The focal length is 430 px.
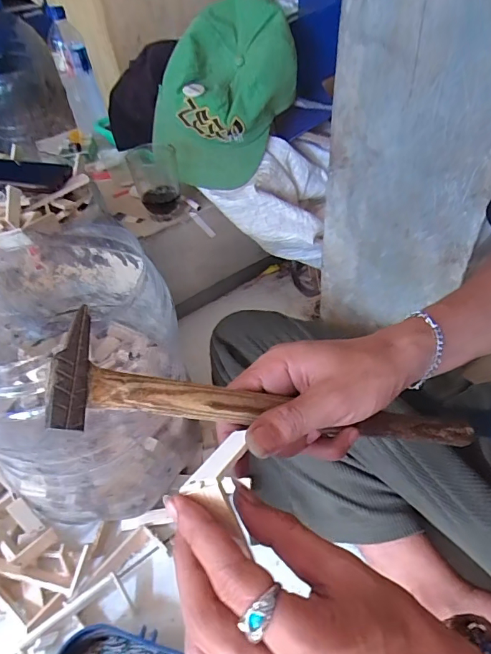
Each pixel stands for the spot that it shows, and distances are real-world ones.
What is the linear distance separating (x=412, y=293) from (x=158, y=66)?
20.72 inches

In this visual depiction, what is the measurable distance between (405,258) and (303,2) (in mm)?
803

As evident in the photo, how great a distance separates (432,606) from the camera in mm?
420

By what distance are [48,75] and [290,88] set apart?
0.659 m

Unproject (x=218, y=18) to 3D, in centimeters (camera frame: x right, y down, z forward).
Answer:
(-3.7, -41.7, 58.7)

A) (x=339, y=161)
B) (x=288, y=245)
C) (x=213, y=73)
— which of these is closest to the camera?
(x=339, y=161)

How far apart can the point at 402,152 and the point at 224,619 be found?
46.2 cm

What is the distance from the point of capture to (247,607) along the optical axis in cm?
18.1

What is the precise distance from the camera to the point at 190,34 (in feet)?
1.918

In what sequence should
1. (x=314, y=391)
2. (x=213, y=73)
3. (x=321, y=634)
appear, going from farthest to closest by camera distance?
(x=213, y=73)
(x=314, y=391)
(x=321, y=634)

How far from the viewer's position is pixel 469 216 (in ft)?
1.448

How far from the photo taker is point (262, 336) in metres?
0.561

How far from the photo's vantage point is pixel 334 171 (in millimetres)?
568

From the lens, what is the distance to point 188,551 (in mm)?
207

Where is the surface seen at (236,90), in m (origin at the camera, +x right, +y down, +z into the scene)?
(-0.013, -0.331, 0.609)

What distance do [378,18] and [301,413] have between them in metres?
0.404

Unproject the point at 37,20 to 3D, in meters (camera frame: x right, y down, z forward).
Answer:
(-0.497, -0.732, 1.039)

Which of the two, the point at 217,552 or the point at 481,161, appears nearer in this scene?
the point at 217,552

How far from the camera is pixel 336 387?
0.862ft

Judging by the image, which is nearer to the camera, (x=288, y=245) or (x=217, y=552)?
(x=217, y=552)

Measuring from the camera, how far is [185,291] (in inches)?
28.98

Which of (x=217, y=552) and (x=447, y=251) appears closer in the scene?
(x=217, y=552)

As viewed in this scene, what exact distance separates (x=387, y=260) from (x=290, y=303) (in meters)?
0.275
